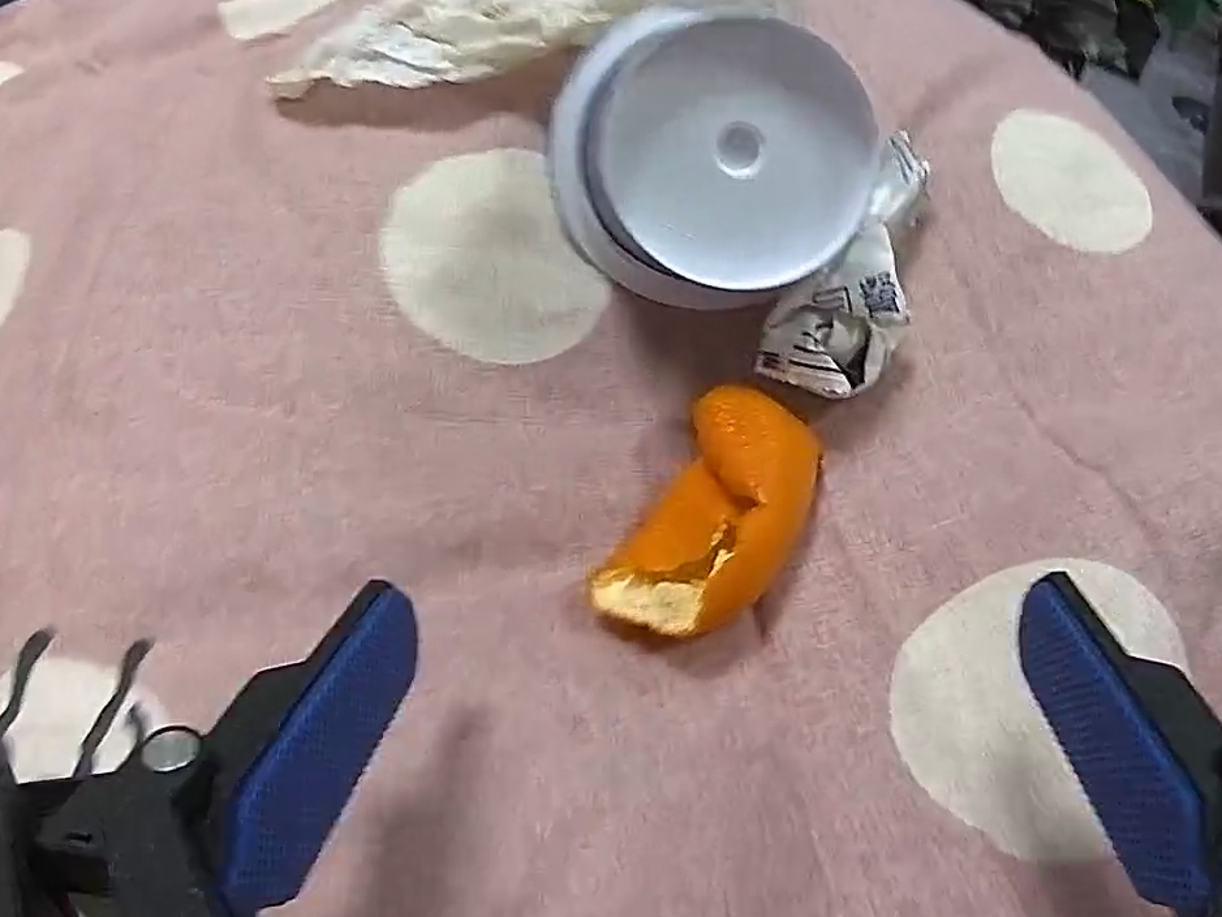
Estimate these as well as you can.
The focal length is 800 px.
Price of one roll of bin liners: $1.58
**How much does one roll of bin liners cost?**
One roll of bin liners costs $1.58.

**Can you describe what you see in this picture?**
I see a piece of orange peel, a round white object, a crumpled printed wrapper and a crumpled whitish piece of material on a pink cloth with pale spots, with my blue-padded gripper fingers at the bottom.

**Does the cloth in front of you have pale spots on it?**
Yes, the cloth has large pale spots on it.

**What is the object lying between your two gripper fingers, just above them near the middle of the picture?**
A piece of orange peel

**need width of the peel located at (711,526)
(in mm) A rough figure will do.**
33 mm

